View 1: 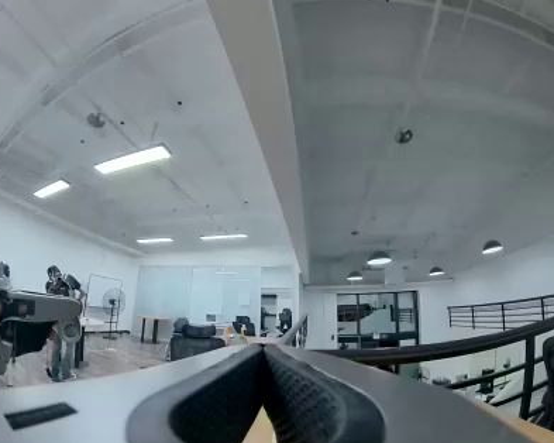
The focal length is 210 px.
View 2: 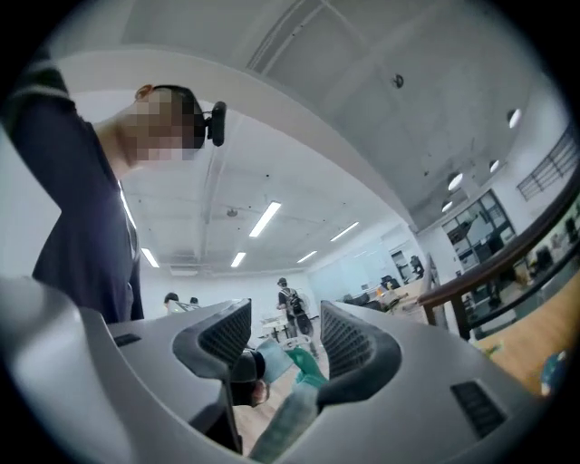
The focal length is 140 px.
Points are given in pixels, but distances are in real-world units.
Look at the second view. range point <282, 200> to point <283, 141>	153cm
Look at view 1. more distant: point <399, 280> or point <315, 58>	point <399, 280>
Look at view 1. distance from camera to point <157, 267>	598cm
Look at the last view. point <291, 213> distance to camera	405cm
